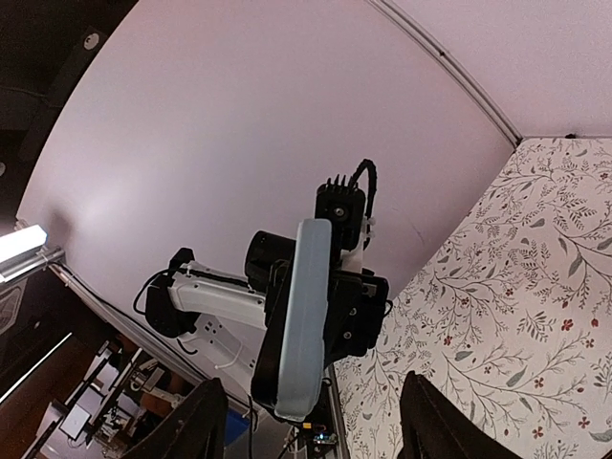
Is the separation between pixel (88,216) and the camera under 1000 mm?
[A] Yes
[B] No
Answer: [A] Yes
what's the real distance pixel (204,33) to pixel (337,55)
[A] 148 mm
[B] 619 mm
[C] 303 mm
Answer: [C] 303 mm
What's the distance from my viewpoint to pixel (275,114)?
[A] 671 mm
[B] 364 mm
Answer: [A] 671 mm
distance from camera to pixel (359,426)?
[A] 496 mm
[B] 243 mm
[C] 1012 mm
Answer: [A] 496 mm
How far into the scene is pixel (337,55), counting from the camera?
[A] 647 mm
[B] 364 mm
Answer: [A] 647 mm
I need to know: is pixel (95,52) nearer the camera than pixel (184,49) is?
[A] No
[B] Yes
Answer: [A] No
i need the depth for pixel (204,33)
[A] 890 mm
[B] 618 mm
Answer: [B] 618 mm
